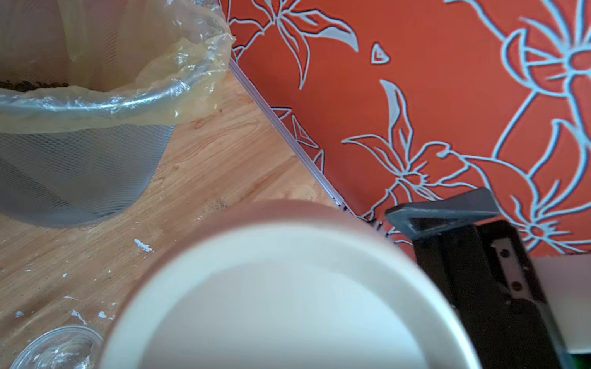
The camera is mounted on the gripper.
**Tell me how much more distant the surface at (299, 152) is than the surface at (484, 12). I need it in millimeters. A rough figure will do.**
approx. 304 mm

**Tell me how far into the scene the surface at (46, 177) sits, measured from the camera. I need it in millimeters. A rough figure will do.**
approx. 227 mm

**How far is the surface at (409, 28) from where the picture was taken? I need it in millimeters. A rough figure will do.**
approx. 471 mm

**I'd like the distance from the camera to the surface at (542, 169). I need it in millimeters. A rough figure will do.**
approx. 468 mm

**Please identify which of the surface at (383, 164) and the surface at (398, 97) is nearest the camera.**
the surface at (398, 97)

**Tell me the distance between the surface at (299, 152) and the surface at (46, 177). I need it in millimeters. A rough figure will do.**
approx. 549 mm

